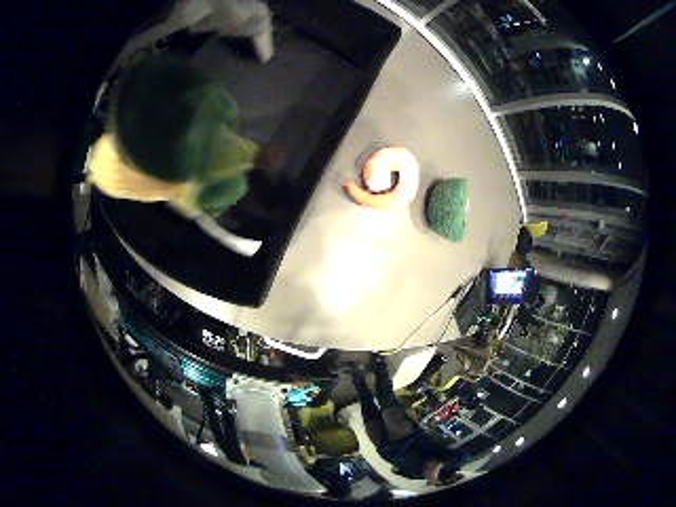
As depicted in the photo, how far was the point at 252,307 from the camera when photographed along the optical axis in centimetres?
11.0

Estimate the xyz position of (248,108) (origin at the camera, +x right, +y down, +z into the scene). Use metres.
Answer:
(-0.178, -0.165, 0.192)

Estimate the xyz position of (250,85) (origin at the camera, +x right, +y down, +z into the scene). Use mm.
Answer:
(-184, -212, 185)

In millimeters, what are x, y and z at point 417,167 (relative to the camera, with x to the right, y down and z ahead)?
(117, -88, 305)

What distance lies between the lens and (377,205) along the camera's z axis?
0.925ft

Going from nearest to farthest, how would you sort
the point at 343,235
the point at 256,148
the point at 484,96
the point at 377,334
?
the point at 256,148
the point at 343,235
the point at 377,334
the point at 484,96

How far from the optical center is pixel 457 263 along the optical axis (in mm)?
477

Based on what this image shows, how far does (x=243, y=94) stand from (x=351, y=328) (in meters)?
0.522

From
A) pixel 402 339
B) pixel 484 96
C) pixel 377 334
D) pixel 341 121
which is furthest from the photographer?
pixel 484 96

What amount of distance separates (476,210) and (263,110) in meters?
0.673

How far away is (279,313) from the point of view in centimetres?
25.4

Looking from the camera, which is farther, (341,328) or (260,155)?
(341,328)

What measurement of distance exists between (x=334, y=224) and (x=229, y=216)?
0.177 meters

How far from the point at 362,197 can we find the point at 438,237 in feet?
0.912

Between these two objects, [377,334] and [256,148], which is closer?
[256,148]

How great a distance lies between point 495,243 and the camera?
0.629 metres

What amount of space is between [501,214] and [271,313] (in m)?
0.985

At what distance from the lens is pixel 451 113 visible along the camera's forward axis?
1.316 ft

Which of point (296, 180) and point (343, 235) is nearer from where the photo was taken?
point (296, 180)

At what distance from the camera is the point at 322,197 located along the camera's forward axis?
272 mm

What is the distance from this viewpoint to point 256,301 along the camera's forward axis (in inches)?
4.64

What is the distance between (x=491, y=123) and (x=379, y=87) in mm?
1817

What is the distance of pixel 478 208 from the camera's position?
0.506m
